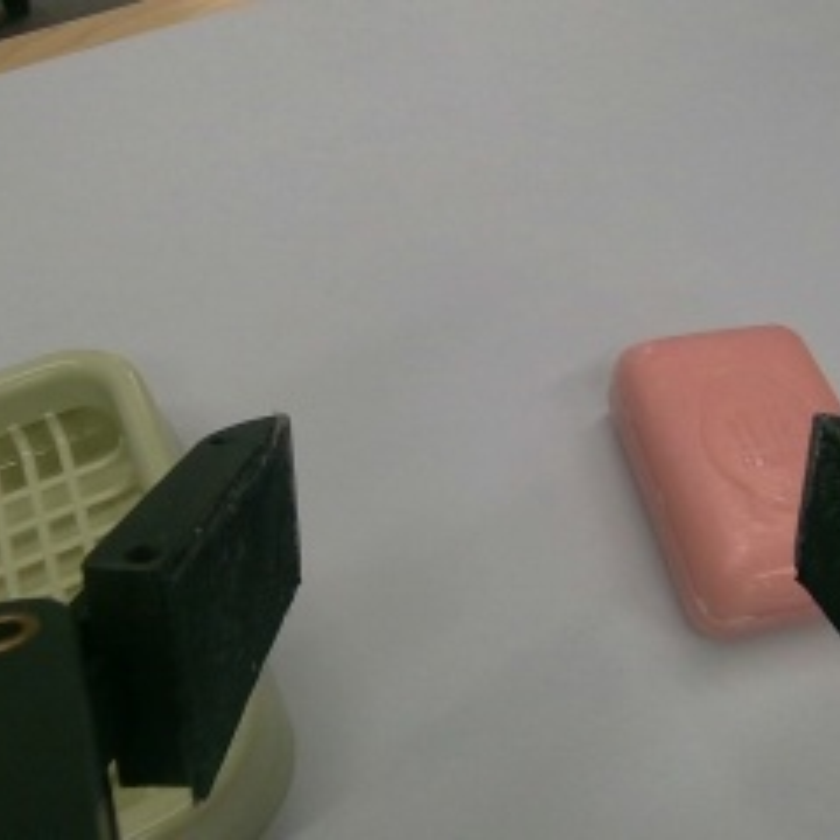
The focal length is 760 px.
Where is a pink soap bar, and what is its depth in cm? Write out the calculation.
Pixel: (719, 397)
Edge pixels: (707, 334), (779, 623)
Span in the image = √((779 − 707)² + (623 − 334)²) = 298 px
Actual span ≈ 7.6 cm
Distance from the camera = focal length × actual span ÷ span in the image = 760 × 7.6 ÷ 298 = 19.4 cm
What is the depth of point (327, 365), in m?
0.232
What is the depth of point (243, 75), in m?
0.327
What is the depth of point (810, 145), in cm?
30.4
